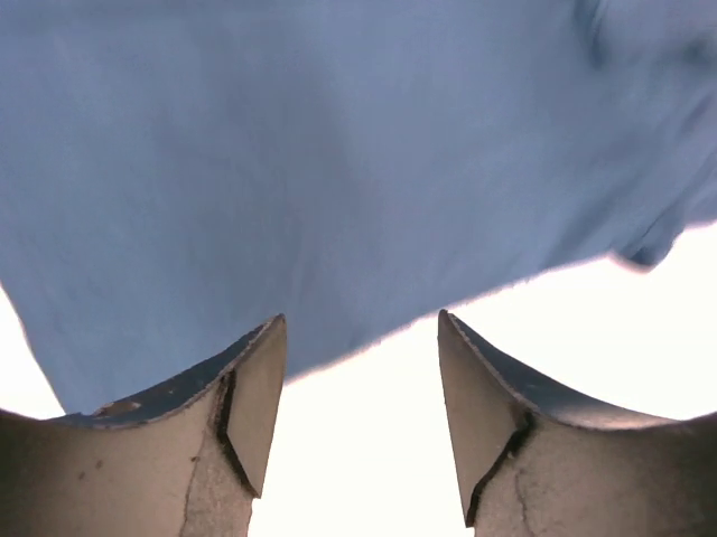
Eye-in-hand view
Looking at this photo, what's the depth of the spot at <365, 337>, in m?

Approximately 0.311 meters

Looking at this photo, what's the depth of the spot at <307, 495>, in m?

Approximately 0.307 meters

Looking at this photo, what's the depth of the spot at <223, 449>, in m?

Approximately 0.082 meters

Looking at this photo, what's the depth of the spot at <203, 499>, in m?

Approximately 0.073 meters

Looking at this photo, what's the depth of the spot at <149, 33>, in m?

Approximately 0.262 meters

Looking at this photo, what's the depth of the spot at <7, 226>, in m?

Approximately 0.248 meters

